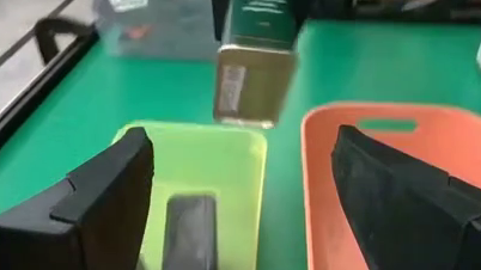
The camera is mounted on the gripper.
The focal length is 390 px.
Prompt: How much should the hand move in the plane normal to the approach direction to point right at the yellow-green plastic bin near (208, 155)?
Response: 0.008 m left, then 0.126 m down.

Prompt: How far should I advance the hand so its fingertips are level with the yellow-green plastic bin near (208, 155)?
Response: About 0.207 m.

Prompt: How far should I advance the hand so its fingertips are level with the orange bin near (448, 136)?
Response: About 0.181 m.

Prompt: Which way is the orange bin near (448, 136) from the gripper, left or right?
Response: Right!

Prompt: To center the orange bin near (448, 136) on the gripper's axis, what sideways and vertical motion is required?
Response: 0.185 m right, then 0.093 m down.

